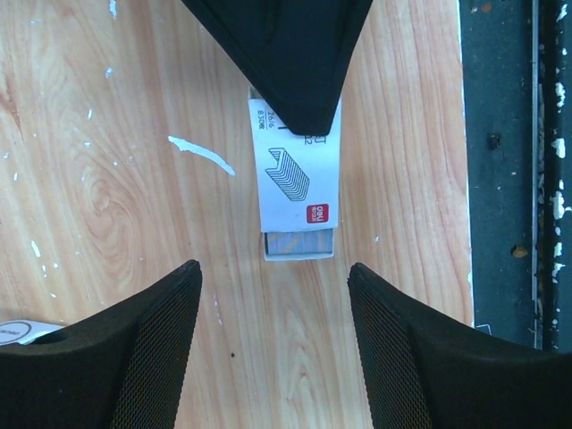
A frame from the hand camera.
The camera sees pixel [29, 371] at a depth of 0.047 meters.
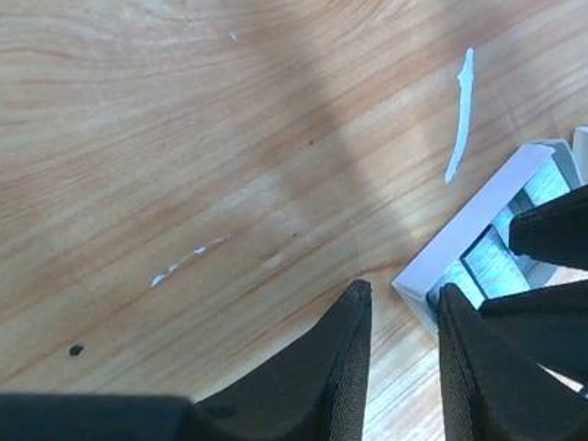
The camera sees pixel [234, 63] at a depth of 0.129 meters.
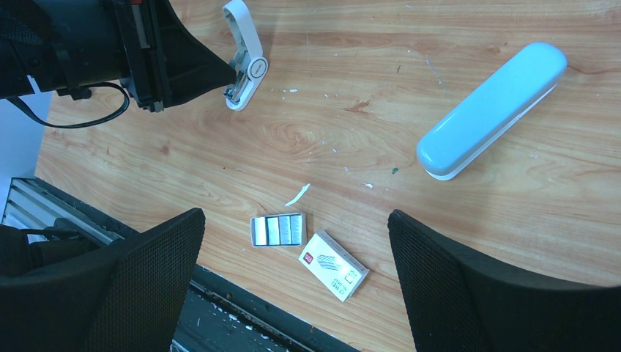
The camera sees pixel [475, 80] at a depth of 0.241 meters.
